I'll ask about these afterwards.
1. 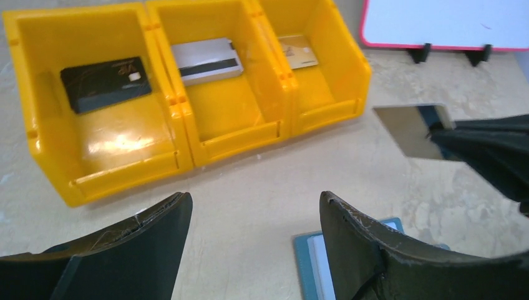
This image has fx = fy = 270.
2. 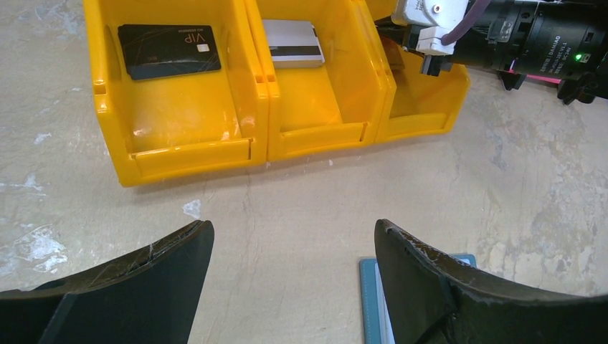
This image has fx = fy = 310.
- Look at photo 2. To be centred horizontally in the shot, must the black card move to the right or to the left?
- Right.
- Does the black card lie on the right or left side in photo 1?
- Left.
